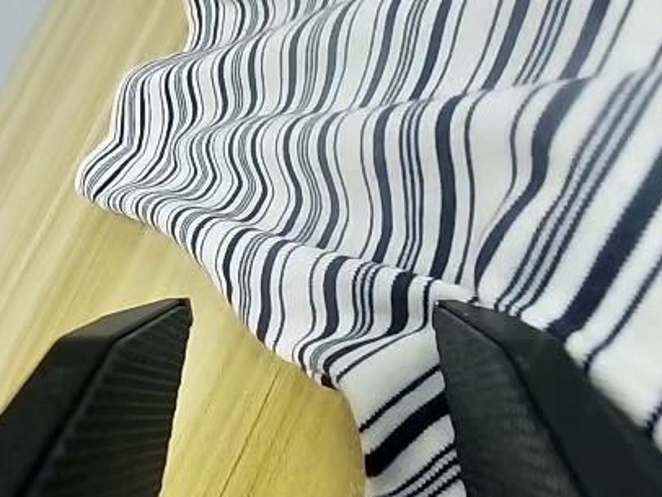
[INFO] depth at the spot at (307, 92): 166 mm
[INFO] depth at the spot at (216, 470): 126 mm
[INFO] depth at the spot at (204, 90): 222 mm
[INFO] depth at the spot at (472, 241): 104 mm
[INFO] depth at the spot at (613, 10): 101 mm
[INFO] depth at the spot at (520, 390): 65 mm
